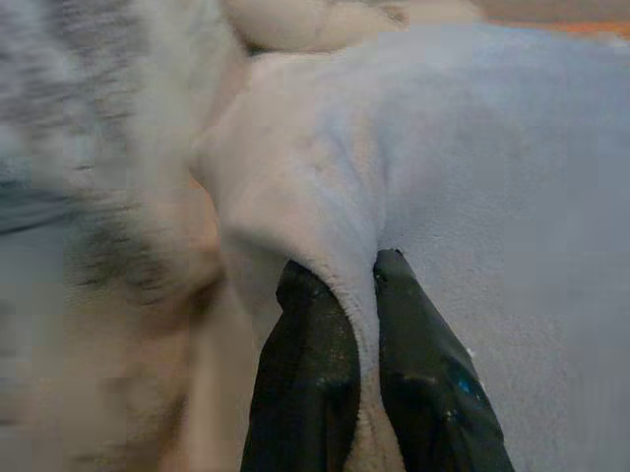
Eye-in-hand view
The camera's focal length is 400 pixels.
how far away is the point at (563,343) from the camera in this shot
Tell me briefly. Maybe 9.6 cm.
how far away is the fabric at (472,197) from the camera in this shot
Tell me briefly. Maybe 11.4 cm.
how far away is the point at (540,247) from the camera in this shot
Tell me briefly. Maybe 11.2 cm.
how far away is the point at (180,361) from the camera in this shot
Tell me briefly. Maybe 30.2 cm.
how far away is the point at (505,375) from the camera in this shot
Tell me briefly. Maybe 8.9 cm.
how far away is the point at (322,184) from the camera in this shot
Tell me briefly. Maybe 8.4 cm.
Given the point at (451,358) and the point at (158,75), return the one farther from the camera. Tell me briefly. The point at (158,75), it's more distant.
